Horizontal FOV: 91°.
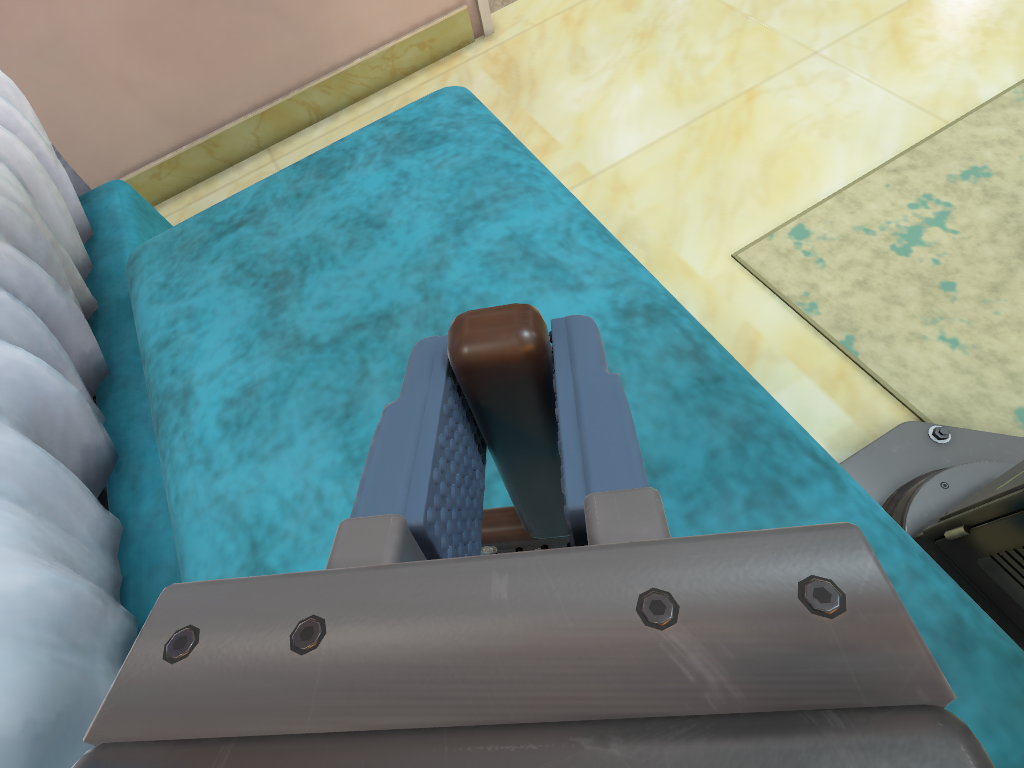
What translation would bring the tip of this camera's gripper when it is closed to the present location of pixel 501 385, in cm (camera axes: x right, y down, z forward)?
(-0.3, 0.0, -2.2)

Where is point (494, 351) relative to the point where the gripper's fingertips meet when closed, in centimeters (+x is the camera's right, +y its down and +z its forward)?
(-0.4, -0.7, -2.9)

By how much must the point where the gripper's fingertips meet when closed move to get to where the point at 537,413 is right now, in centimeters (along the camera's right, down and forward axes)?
(0.5, 0.7, -1.3)

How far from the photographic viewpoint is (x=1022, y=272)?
2.682ft

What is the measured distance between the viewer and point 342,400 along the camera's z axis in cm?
36.3

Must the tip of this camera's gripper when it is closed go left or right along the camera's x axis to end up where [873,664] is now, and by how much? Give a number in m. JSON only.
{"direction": "right", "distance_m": 0.035}

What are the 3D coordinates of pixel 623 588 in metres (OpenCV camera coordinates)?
(0.013, 0.025, 0.061)

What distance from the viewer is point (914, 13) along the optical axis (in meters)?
1.154

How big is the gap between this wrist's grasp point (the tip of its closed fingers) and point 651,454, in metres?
0.198

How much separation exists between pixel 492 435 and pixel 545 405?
1.8 centimetres

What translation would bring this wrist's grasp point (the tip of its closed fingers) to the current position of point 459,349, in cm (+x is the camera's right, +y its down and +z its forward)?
(-1.2, -0.7, -2.7)

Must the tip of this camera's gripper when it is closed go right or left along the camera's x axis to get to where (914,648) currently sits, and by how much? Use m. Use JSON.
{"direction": "right", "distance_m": 0.039}

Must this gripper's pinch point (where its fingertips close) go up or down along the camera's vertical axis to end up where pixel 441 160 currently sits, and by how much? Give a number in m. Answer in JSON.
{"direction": "up", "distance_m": 0.209}

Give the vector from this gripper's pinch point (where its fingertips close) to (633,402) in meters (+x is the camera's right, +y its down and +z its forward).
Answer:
(0.077, 0.012, 0.193)

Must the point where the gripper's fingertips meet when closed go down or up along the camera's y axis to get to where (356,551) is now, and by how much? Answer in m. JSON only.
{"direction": "down", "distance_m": 0.026}

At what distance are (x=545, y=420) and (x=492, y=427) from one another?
13mm

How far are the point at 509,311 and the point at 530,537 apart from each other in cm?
11.0

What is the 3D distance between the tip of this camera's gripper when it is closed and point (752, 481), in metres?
0.218

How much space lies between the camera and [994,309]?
79.8 cm

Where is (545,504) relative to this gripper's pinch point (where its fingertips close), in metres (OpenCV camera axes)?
(0.010, 0.038, 0.028)
